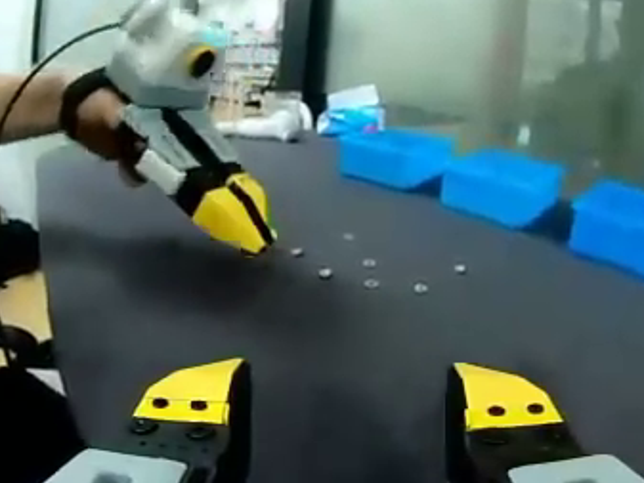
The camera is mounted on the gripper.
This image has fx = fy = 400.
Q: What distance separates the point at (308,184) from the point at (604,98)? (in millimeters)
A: 489 millimeters
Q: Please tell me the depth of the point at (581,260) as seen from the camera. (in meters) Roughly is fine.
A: 0.33 meters
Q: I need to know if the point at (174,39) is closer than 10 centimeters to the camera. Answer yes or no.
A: No
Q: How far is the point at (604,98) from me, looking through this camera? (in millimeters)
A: 499 millimeters
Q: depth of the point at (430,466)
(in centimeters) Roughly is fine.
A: 15 centimeters
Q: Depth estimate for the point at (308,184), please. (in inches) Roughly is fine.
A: 20 inches
